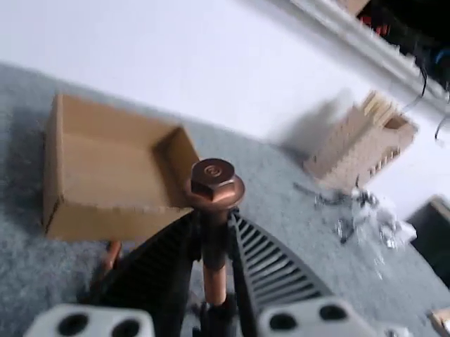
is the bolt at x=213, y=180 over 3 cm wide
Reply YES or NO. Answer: NO
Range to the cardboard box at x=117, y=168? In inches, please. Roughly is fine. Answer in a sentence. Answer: The depth of the cardboard box at x=117, y=168 is 14 in.
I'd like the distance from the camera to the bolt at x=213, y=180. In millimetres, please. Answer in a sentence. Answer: The bolt at x=213, y=180 has a depth from the camera of 110 mm.
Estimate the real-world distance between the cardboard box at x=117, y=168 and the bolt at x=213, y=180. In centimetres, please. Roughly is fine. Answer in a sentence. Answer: Measured point to point, the cardboard box at x=117, y=168 and the bolt at x=213, y=180 are 27 cm apart.
